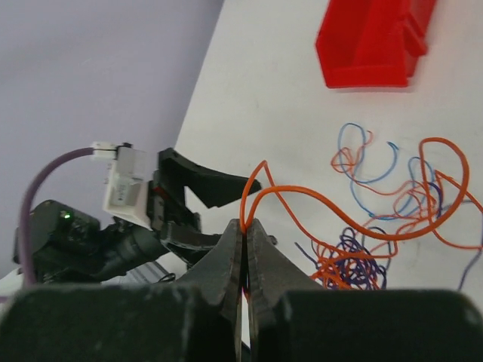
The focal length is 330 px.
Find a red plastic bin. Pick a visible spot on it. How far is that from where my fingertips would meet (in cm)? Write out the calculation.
Where the fingertips would meet: pixel (246, 223), depth: about 14.9 cm
Red plastic bin: pixel (371, 47), depth: about 46.4 cm
Ahead = object depth - fingertip depth = 46.4 - 14.9 = 31.5 cm
Right of the fingertips: about 17.7 cm
Down from the fingertips: about -21.4 cm
Total distance = sqrt(ahead^2 + right^2 + down^2) = sqrt(31.5^2 + 17.7^2 + (-21.4)^2) = 42.0 cm
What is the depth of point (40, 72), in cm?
64.5
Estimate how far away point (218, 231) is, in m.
0.616
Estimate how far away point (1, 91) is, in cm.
61.4
